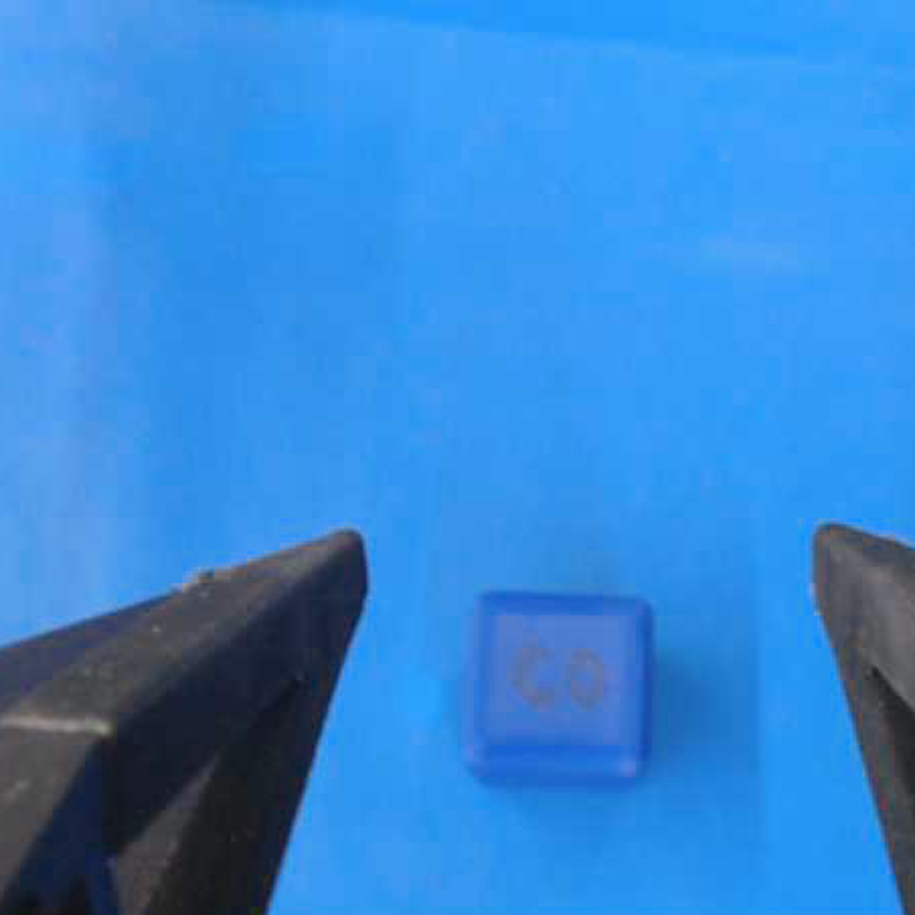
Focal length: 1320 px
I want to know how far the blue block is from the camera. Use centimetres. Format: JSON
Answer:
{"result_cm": 28.1}
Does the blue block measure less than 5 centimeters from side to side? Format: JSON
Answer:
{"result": true}
